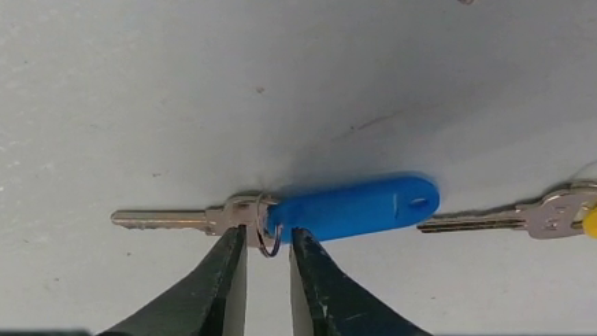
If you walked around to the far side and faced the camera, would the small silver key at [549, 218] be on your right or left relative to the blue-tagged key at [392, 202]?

left

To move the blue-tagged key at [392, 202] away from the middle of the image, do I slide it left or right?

right

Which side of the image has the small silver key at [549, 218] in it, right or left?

right

